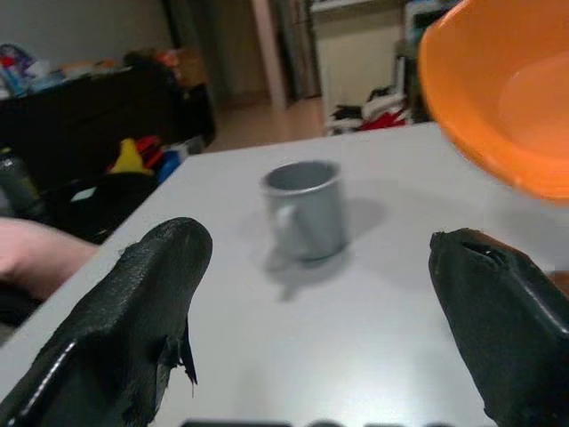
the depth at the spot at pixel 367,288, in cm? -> About 31.4 cm.
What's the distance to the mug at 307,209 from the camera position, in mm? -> About 327 mm.
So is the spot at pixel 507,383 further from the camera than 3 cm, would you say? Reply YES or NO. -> YES.
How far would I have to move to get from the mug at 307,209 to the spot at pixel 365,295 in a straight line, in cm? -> About 9.0 cm.
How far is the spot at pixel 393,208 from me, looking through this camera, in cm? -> About 42.0 cm.
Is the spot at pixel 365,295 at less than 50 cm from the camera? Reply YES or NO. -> YES.
